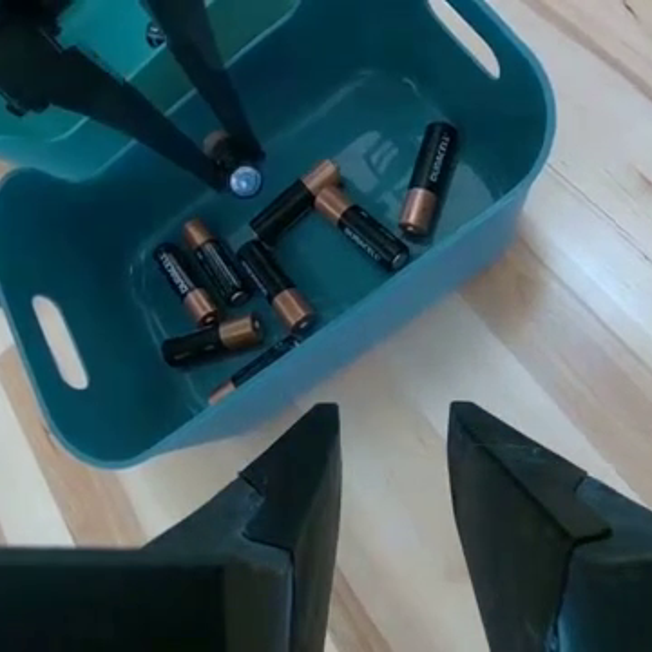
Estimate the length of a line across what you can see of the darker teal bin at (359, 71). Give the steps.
Real size ≈ 20.6 cm
Opposite edges: (26, 363), (534, 60)
Size in the image = √((534 − 26)² + (363 − 60)²) = 592 px
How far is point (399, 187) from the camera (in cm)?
26.8
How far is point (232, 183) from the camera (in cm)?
23.5
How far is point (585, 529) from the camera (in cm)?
6.2
